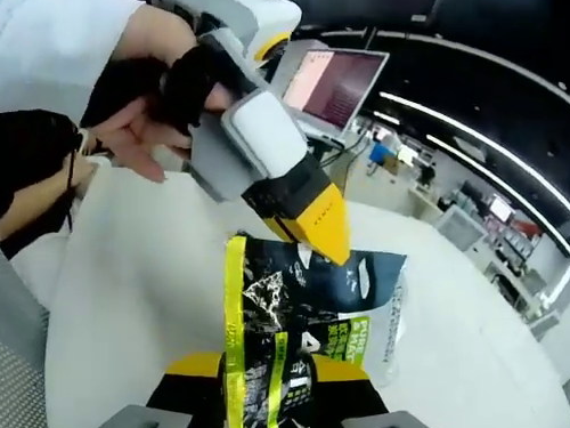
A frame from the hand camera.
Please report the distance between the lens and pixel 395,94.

About 163.8 in

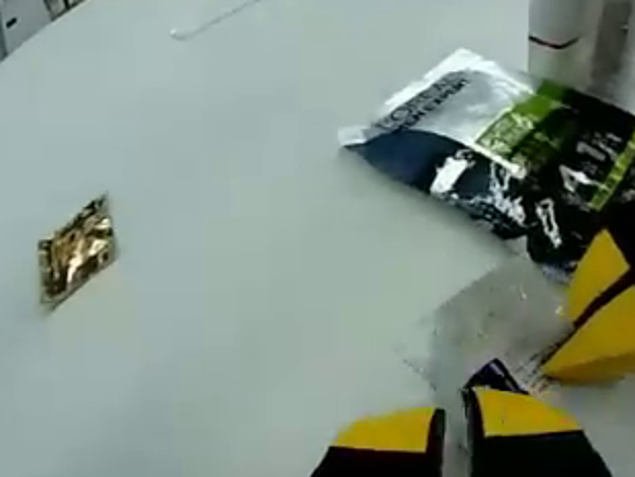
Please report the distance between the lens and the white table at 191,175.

About 10.0 in

